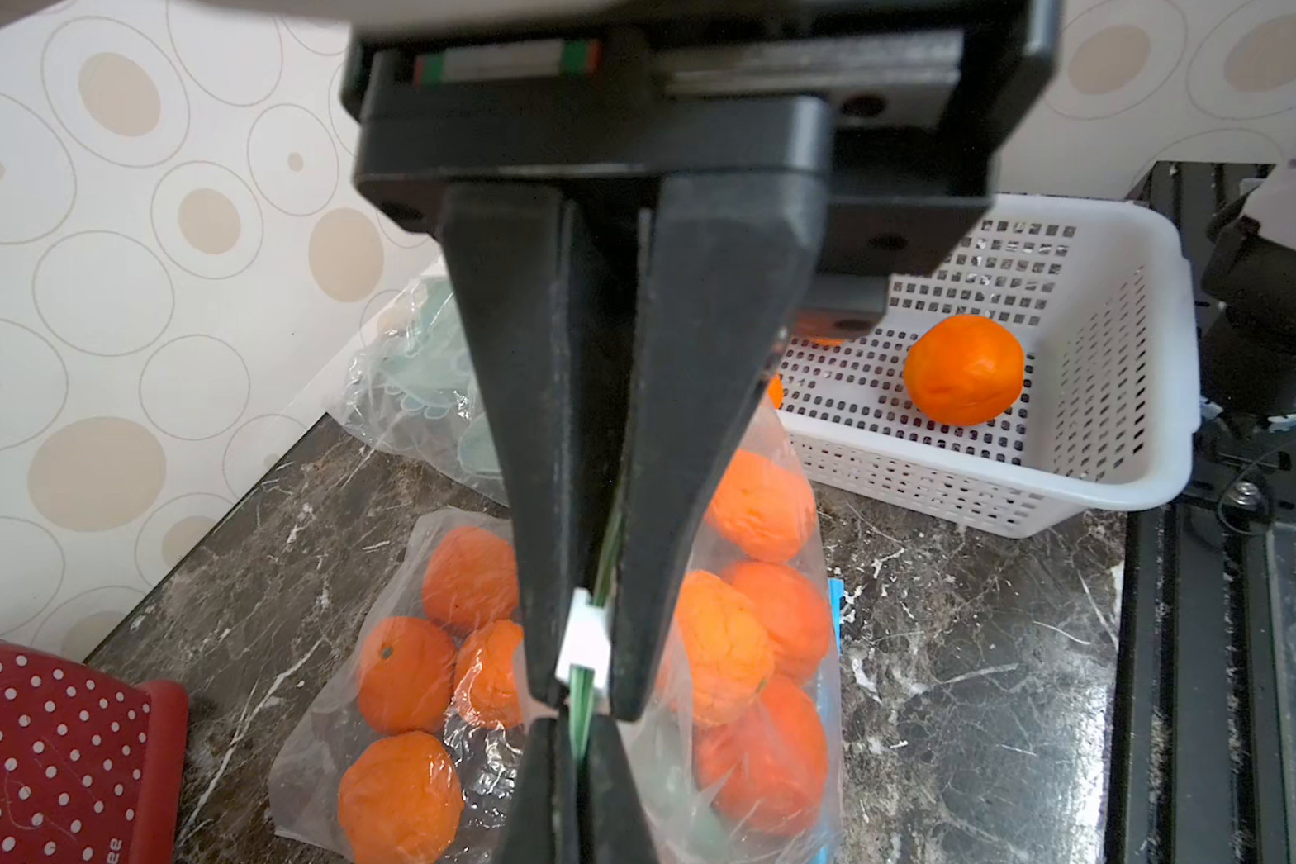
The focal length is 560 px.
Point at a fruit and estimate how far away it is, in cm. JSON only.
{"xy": [405, 657], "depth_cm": 36.4}
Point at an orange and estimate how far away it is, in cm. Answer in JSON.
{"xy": [399, 797], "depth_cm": 31.9}
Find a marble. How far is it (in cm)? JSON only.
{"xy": [977, 619], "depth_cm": 35.5}
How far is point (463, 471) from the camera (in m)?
0.532
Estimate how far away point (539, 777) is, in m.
0.077
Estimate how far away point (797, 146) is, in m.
0.067
